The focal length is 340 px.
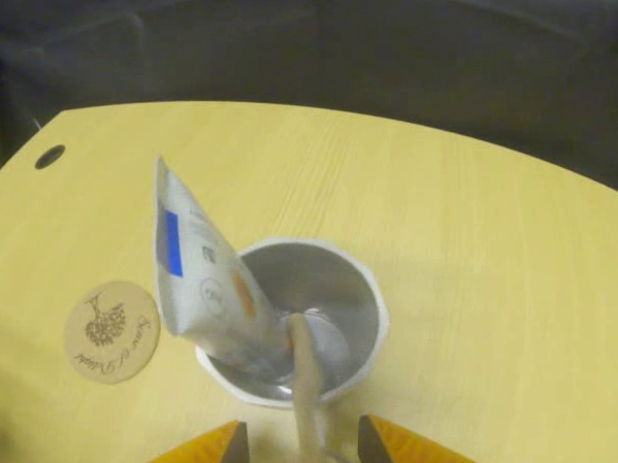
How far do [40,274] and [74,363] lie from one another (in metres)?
0.134

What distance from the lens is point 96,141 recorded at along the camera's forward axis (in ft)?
1.402

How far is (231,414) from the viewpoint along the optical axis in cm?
19.2

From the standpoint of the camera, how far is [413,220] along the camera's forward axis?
12.07 inches

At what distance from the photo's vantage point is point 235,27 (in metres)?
0.365

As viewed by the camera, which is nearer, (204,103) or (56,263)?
(56,263)

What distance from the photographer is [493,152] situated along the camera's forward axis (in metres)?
0.379

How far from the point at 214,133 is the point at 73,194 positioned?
207mm

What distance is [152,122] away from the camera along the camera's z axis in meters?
0.448

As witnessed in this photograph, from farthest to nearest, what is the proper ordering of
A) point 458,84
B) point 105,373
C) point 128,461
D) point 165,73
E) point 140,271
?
point 165,73 → point 458,84 → point 140,271 → point 105,373 → point 128,461

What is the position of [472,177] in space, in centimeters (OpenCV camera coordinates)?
(18.7, -7.5, 34.6)

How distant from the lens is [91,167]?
1.256 feet

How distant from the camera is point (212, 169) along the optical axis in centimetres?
36.2

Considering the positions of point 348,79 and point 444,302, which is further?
point 348,79

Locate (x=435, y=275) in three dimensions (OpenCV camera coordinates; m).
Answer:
(0.109, 0.041, 0.266)

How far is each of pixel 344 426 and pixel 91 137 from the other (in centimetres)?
56.5

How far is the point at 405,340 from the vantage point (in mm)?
230

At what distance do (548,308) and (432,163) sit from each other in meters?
0.218

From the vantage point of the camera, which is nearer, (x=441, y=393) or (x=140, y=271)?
(x=441, y=393)

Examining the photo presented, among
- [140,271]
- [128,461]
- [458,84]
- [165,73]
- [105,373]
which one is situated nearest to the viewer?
[128,461]

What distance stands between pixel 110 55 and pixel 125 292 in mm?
503

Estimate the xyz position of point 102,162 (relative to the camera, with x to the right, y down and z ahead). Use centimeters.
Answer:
(-28.1, -11.9, 38.7)

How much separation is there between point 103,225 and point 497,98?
1.617 feet
